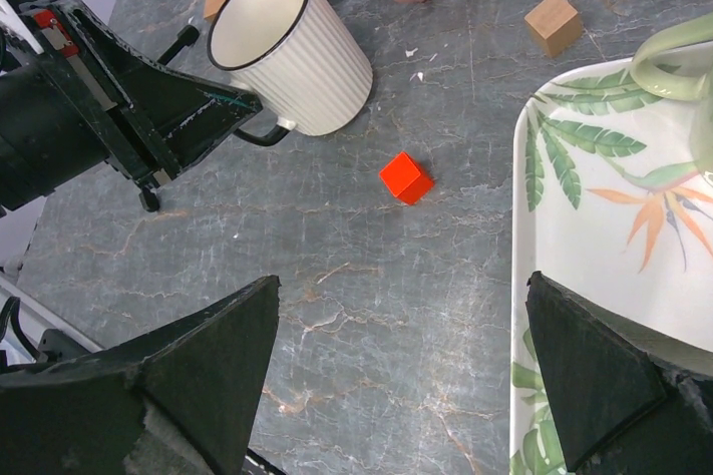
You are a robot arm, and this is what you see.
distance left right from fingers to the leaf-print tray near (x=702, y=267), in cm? 16.2 to the right
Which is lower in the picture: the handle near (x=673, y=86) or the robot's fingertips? the robot's fingertips
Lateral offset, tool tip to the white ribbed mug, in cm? 7.8 to the left
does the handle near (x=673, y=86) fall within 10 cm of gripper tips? no
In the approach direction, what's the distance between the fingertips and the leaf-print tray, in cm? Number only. 5.3
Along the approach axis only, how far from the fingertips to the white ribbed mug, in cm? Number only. 18.7
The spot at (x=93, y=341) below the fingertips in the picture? yes
